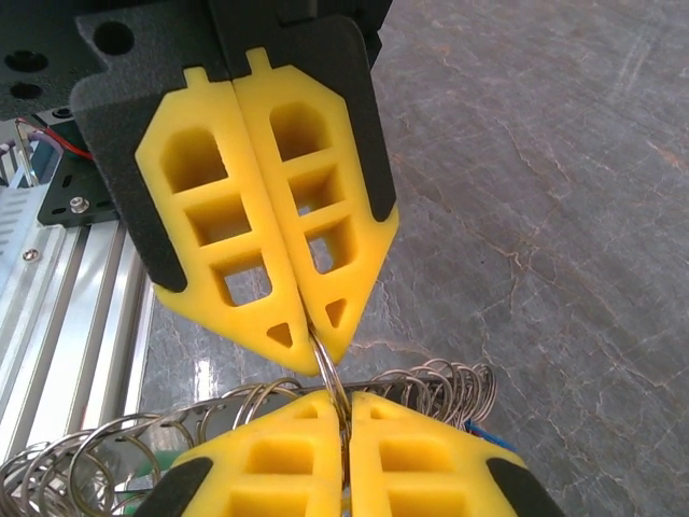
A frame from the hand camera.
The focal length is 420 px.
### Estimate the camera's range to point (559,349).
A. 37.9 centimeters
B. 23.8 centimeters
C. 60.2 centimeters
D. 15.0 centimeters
B.

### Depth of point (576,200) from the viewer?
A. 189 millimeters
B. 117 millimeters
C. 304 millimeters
C.

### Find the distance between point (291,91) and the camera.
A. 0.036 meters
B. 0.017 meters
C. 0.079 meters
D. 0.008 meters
C.

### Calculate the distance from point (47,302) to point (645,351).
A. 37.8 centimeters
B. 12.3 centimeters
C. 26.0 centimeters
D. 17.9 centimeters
A.

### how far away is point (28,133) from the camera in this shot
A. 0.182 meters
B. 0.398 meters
B.

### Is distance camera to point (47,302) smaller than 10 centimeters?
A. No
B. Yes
A.

